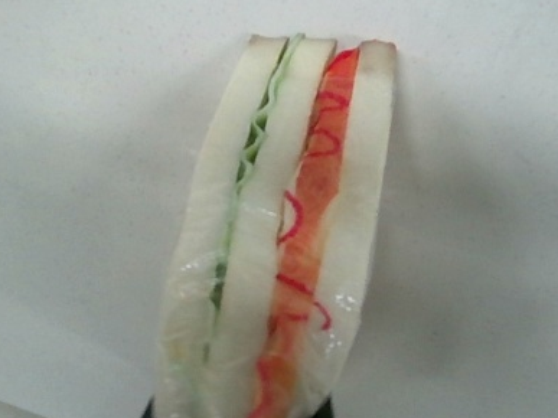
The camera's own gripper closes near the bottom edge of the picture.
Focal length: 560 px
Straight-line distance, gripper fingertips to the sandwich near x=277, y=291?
Something like 2.0 in.
